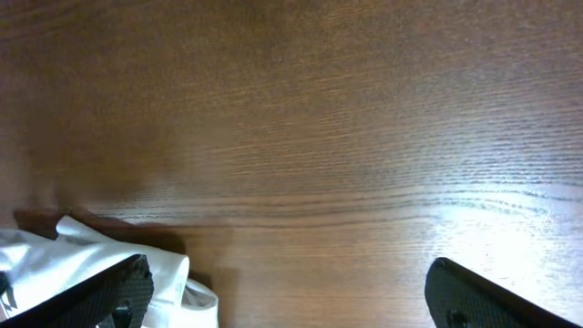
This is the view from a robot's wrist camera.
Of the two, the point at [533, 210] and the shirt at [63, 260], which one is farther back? The shirt at [63, 260].
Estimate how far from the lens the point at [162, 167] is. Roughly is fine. About 23 cm.
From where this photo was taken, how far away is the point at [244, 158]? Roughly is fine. About 21 cm.
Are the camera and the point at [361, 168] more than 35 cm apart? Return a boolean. False
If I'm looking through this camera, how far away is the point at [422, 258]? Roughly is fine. About 22 cm.
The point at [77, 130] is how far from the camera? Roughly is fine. About 23 cm.
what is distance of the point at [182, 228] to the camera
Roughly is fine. About 25 cm.
